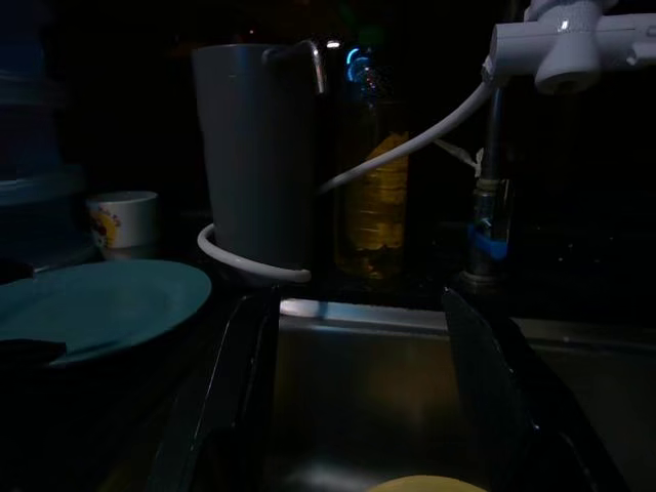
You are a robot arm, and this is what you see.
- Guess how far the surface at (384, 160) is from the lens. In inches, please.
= 15.6
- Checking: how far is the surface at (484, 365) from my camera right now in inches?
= 3.3
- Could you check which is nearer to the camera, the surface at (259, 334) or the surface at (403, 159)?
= surface at (259, 334)
